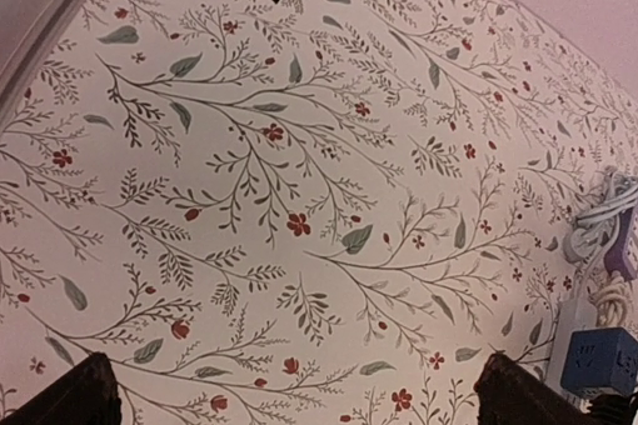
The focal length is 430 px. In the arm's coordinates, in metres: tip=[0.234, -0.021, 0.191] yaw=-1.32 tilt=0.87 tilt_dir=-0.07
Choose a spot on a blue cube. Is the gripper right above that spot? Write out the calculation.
Blue cube: at (602, 365)
Going straight down, the gripper lands at: (195, 345)
Offset right in the image ≈ 0.339 m
Offset up in the image ≈ -0.047 m
Image right, in the arm's axes = (cos(yaw), sin(yaw)) = (cos(-1.32), sin(-1.32)) = (0.248, -0.969)
Image up, in the arm's axes = (-sin(yaw), cos(yaw)) = (0.969, 0.248)
Move = offset right × image right + offset up × image up = 0.339 × (0.248, -0.969) + (-0.047) × (0.969, 0.248) = (0.039, -0.340) m
Target = tip + move = (0.234, -0.021) + (0.039, -0.340) = (0.273, -0.361) m
Distance to move = √(0.039² + (-0.340)²) = 0.342 m
Lined up (within 0.02 m)? 0.342 ≥ 0.02, so no
